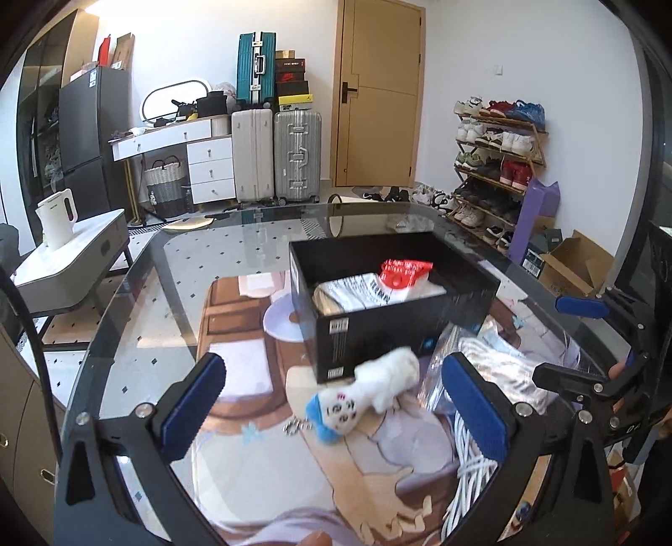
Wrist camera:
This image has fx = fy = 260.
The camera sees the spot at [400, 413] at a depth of 17.8 centimeters.
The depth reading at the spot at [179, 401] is 6.6 centimeters.
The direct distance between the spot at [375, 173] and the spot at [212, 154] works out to 159.0 centimeters.
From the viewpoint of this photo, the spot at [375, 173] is 246.1 centimeters away.
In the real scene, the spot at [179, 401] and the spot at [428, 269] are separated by 25.0 centimeters, point to point.
